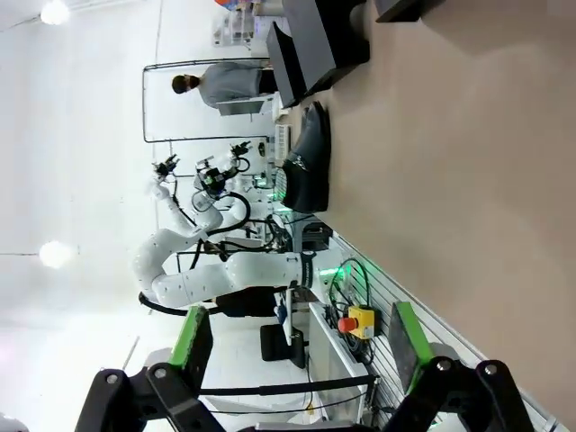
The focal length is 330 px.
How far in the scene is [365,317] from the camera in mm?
788

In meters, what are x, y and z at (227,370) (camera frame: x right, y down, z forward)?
(-0.580, 1.389, 2.815)

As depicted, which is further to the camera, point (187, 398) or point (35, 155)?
point (35, 155)

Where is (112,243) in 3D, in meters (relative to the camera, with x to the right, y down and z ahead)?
(-2.898, 0.343, 4.828)

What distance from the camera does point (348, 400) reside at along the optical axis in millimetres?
862

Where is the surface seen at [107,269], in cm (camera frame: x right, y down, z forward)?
(-303.2, 78.4, 483.4)

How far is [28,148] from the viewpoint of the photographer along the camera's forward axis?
4.15 metres

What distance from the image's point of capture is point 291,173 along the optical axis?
31.41 inches

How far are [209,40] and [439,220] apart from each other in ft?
18.83

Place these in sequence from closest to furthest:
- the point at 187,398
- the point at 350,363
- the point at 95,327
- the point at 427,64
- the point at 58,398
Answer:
the point at 187,398 → the point at 427,64 → the point at 350,363 → the point at 58,398 → the point at 95,327

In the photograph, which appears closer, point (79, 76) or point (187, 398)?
point (187, 398)

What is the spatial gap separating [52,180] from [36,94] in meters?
1.58

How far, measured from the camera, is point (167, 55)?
15.571 ft

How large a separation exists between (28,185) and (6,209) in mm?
622

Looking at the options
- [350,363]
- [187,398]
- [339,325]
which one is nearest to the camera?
[187,398]

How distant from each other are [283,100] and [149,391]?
1030 mm

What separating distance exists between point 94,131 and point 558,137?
569.4 centimetres

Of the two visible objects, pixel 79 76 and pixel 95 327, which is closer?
pixel 95 327

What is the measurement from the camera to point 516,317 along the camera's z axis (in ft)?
0.71

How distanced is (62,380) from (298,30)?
3.75 metres

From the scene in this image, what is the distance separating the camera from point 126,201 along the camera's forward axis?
483.1 centimetres

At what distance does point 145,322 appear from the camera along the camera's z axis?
4.08m

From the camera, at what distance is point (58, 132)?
432.3 cm
